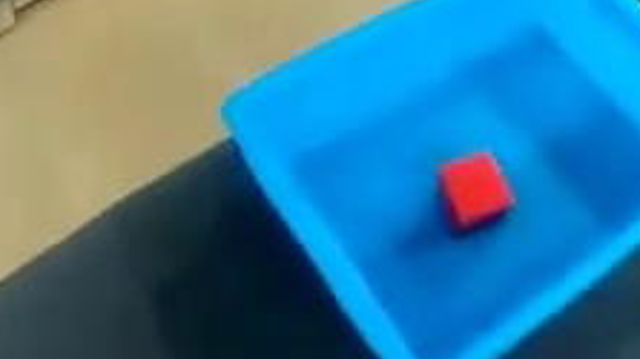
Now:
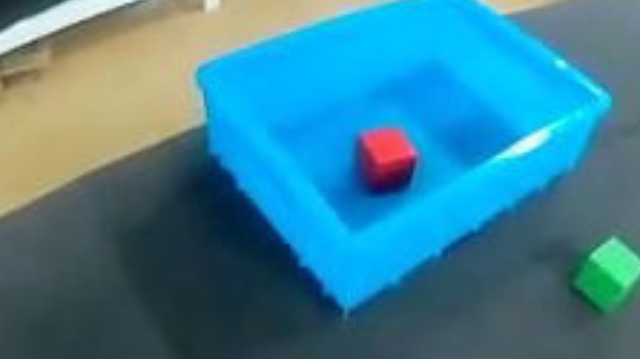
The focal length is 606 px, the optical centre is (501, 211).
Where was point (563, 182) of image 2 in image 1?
out of view
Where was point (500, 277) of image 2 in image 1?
[603, 348]
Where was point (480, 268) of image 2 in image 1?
[581, 337]
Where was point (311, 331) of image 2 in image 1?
out of view
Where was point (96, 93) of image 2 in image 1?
out of view
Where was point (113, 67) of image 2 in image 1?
out of view
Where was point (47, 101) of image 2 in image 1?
out of view
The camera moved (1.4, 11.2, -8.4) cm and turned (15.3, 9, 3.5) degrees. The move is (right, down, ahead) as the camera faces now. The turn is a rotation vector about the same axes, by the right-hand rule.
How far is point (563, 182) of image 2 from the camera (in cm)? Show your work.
Same point in image 1: out of view, so can't triangulate
Estimated depth: about 44.8 cm
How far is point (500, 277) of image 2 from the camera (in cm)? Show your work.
Same point in image 1: (603, 348)
Lens distortion: small
With the camera's turn undone = (603, 348) rotated by (-15.3, -9, -3.5) degrees = (526, 526)
Disparity in y = 526 - 277 = 249 px
Pixels from centre = 526 - 211 = 315 px
Depth = (focal length * move down - pixels from centre * move ahead) / disparity = (606 * 11.2 - 315 * (-8.4)) / 249 = (6787.2 - (-2646)) / 249 = 9433.2 / 249 = 37.9 cm
